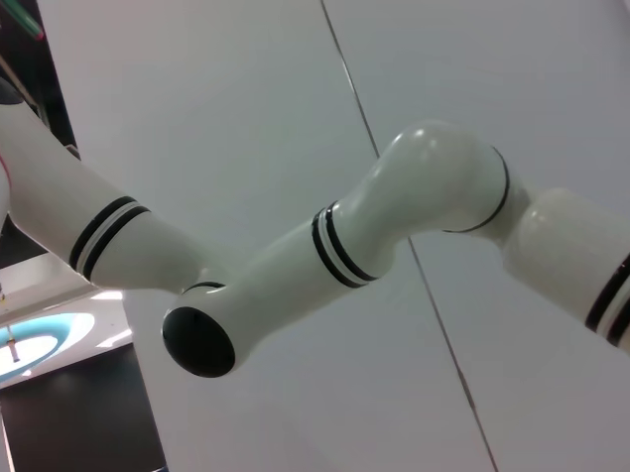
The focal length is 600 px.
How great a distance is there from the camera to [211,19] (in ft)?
2.841

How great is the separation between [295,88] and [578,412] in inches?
22.57

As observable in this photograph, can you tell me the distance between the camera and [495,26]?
84.8 cm

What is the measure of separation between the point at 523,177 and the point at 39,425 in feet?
8.628

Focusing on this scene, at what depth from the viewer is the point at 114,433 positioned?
273.5cm

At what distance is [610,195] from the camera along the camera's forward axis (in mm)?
818

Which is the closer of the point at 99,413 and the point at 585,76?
the point at 585,76

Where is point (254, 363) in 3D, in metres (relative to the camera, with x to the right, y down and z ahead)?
(-0.080, 0.169, 0.796)

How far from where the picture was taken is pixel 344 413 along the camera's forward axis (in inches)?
30.84

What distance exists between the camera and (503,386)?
30.89 inches

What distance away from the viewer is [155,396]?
791mm

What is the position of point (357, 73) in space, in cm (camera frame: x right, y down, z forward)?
(6.0, -22.8, 84.7)

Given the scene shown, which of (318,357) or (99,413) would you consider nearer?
(318,357)

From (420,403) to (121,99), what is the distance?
583 millimetres

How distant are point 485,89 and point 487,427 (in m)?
0.456

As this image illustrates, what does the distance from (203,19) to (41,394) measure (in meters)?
2.423

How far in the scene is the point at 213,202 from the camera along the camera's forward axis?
2.715ft

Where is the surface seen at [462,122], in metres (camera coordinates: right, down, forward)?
(0.205, -0.158, 0.834)

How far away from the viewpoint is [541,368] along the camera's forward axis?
2.582 ft

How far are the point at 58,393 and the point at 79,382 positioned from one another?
10.8cm
